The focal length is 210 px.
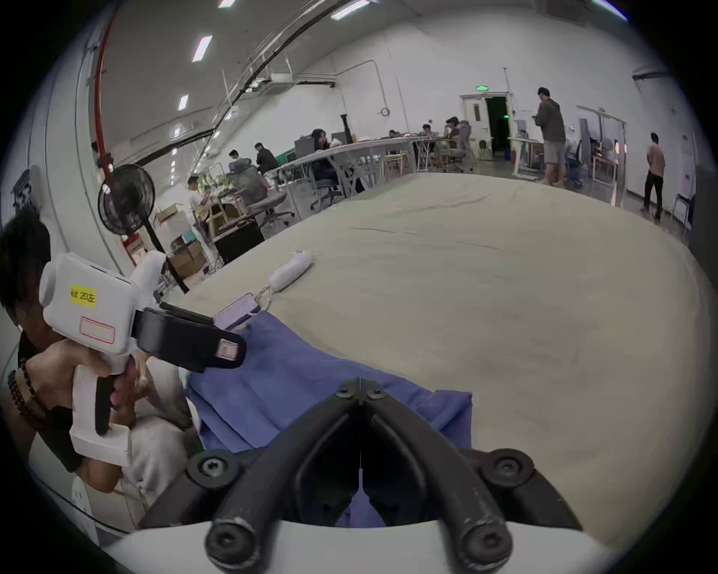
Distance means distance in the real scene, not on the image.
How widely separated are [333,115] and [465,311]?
9.672 m

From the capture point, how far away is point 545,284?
0.857 feet

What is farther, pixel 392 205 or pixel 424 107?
pixel 424 107

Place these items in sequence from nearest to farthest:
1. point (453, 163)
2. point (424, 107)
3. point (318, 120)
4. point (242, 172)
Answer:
point (242, 172)
point (453, 163)
point (424, 107)
point (318, 120)

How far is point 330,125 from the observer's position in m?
7.190

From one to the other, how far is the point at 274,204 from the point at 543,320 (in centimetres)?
285.5

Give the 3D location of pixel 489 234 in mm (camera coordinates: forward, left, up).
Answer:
(419, -300, 122)

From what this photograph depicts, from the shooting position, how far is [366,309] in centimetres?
31.9

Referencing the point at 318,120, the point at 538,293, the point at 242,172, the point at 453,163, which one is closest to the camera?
the point at 538,293

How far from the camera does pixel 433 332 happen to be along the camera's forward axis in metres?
0.256

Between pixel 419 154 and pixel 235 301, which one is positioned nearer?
pixel 235 301

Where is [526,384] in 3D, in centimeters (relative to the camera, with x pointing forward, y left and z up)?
(16.4, -17.8, -10.4)

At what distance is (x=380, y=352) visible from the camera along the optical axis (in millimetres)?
252

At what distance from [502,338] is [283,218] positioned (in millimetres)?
2930

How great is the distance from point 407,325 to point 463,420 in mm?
144

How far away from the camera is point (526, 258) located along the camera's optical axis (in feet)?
1.060

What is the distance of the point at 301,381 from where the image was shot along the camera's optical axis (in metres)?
0.223

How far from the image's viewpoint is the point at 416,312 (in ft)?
0.949

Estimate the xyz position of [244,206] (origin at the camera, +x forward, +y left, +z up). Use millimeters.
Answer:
(2597, 1620, 1146)

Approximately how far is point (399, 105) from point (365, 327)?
7.928 m

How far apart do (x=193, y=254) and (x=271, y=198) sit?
123.8 cm

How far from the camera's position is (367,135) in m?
6.672

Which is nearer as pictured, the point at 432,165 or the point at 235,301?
the point at 235,301
